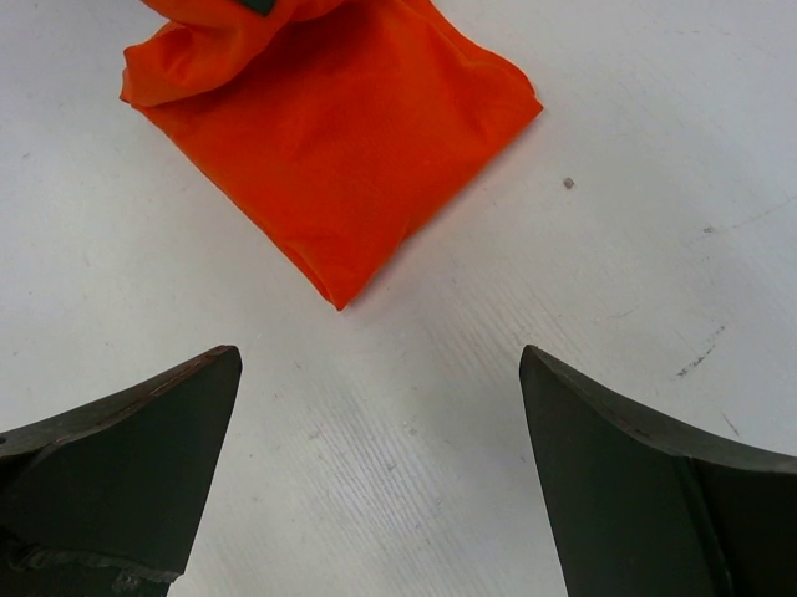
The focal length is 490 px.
I need the approach-axis distance from the fingertips to the fabric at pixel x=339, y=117. Roughly is fine.
168 mm
Tell me if the tool tip is pointed at the fabric with no more than 10 mm of miss. Reply YES or NO.
NO
